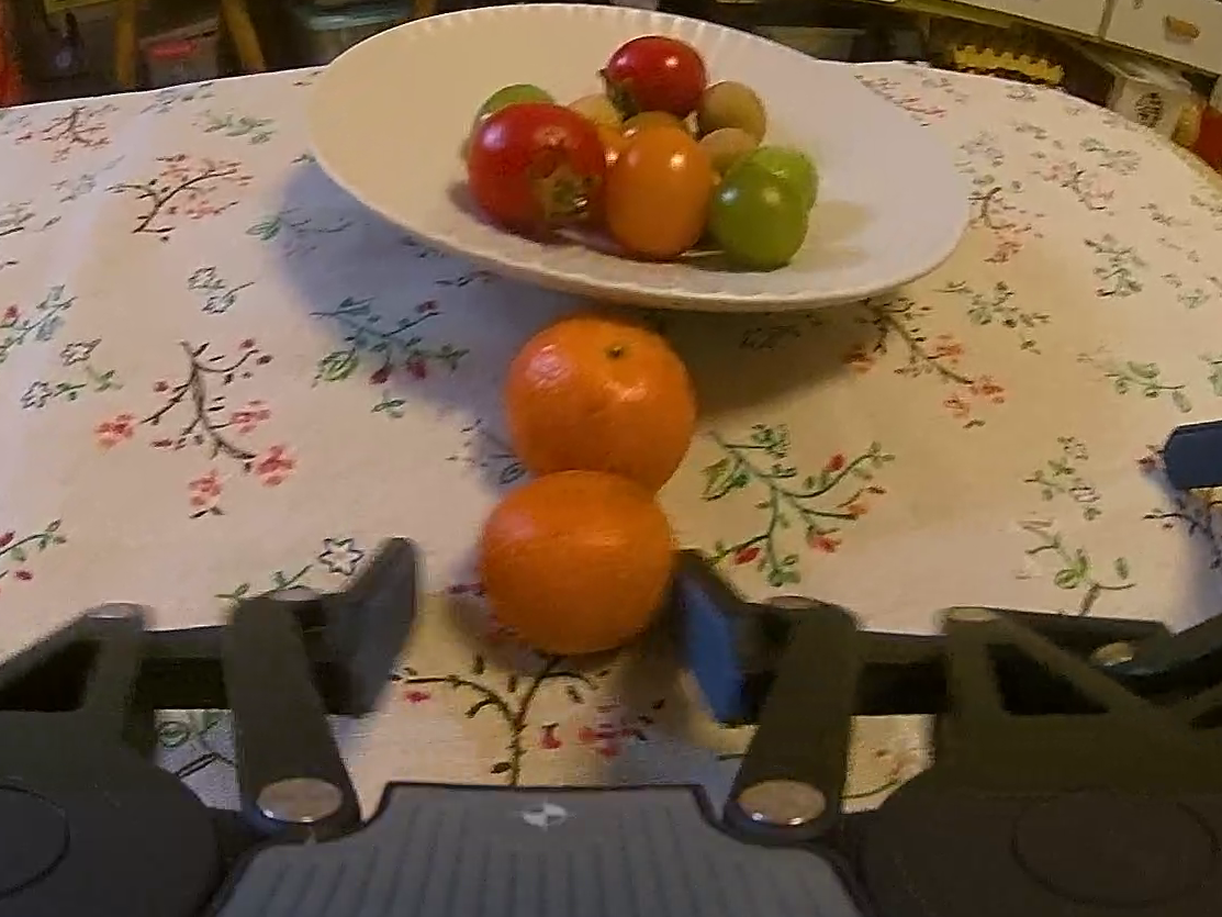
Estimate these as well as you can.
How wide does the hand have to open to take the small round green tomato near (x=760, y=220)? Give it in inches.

It's about 1.1 inches across.

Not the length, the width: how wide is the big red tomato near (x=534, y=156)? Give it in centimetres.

Somewhere near 3.7 centimetres.

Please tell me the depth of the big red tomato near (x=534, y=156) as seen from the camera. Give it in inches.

About 8.4 inches.

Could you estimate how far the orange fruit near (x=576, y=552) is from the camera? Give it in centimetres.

I'd estimate 14.1 centimetres.

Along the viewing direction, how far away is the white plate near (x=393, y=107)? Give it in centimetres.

Looks like 26.2 centimetres.

